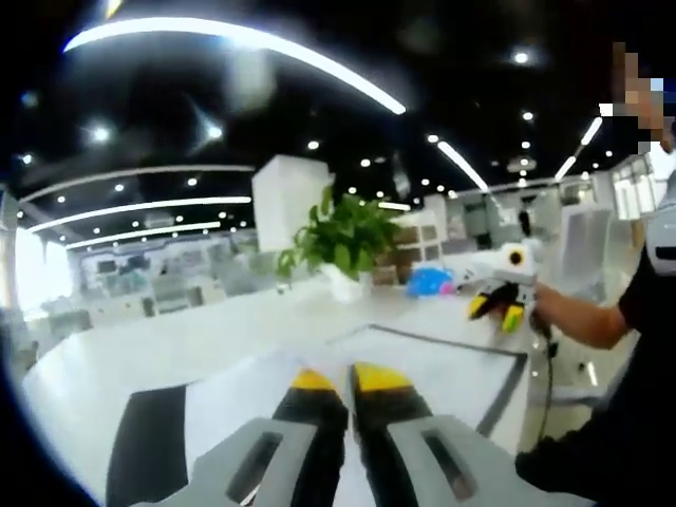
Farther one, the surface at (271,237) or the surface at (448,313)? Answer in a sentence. Comparing how far the surface at (271,237) and the surface at (448,313) are from the camera, the farther is the surface at (271,237).
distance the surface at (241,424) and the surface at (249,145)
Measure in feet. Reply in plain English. Straight-line distance, the surface at (241,424) to the surface at (249,145): 13 feet.
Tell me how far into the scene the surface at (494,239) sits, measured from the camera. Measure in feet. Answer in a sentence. The camera sees the surface at (494,239) at a depth of 14 feet.
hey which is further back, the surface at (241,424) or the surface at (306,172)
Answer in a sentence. Comparing the surface at (241,424) with the surface at (306,172), the object at greater depth is the surface at (306,172).
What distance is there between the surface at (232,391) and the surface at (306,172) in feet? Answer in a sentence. Measured in 3D, the distance from the surface at (232,391) to the surface at (306,172) is 12 feet.
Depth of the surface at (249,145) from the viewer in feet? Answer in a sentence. The estimated depth of the surface at (249,145) from the camera is 10 feet.
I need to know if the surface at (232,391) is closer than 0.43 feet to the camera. Nope.
